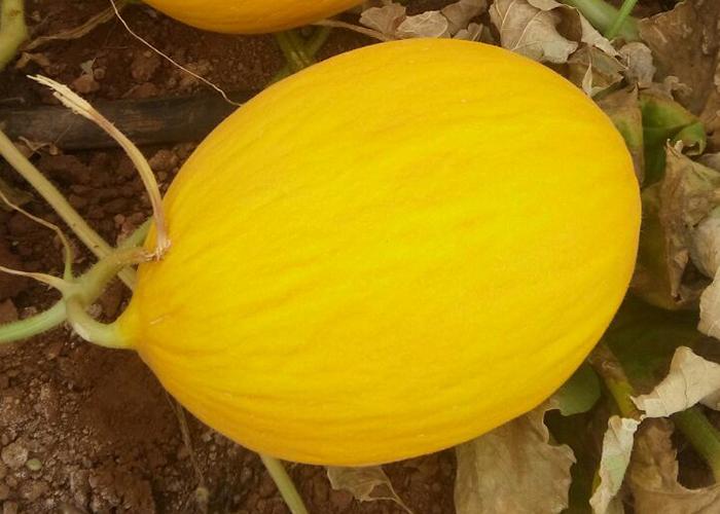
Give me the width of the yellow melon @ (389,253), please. Around 169 millimeters, I'd say.
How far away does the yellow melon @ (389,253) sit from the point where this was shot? Depth: 664 millimeters.
